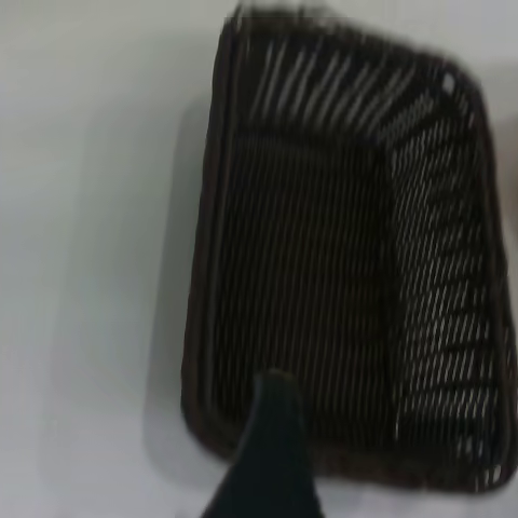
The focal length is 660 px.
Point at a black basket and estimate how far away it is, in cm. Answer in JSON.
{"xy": [349, 270], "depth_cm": 49.3}
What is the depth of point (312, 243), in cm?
49.3
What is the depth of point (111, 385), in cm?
43.7
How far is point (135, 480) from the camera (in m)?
0.41
